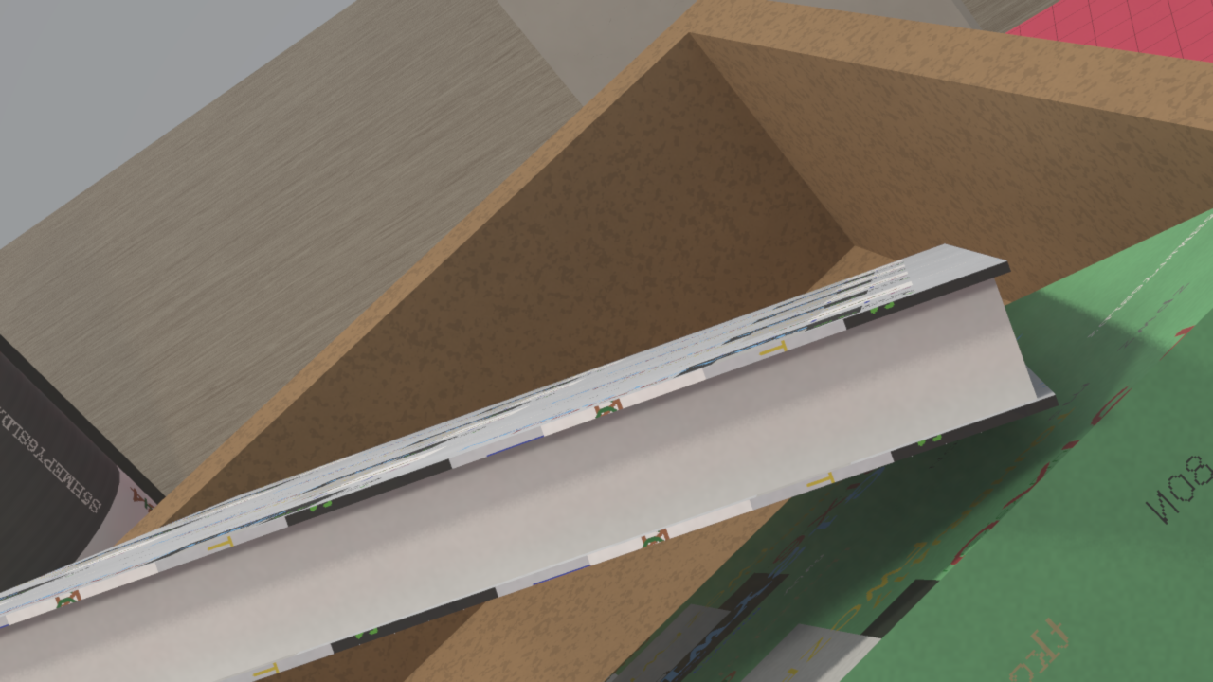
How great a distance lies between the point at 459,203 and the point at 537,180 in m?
3.067

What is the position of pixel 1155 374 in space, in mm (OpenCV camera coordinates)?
(50, 3, 192)

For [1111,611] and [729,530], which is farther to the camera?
[729,530]

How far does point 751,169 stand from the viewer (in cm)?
52.5

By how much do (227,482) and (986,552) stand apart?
32.8 centimetres

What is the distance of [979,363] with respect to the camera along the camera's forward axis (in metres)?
0.188

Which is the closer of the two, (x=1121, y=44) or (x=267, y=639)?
(x=267, y=639)

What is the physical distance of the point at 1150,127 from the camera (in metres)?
0.340

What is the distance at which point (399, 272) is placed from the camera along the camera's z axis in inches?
137.41

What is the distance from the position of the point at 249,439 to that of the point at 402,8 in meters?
4.435

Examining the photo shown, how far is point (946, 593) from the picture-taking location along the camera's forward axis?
0.620 ft

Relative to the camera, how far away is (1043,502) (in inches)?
7.50

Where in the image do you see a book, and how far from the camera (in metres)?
[541, 483], 0.193 metres

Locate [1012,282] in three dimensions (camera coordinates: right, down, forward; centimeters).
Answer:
(8.8, -1.3, 45.9)

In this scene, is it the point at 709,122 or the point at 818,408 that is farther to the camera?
the point at 709,122

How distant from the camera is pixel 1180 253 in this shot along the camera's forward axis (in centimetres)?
23.6

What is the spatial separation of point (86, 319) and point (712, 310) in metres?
4.209

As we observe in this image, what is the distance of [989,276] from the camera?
7.29 inches
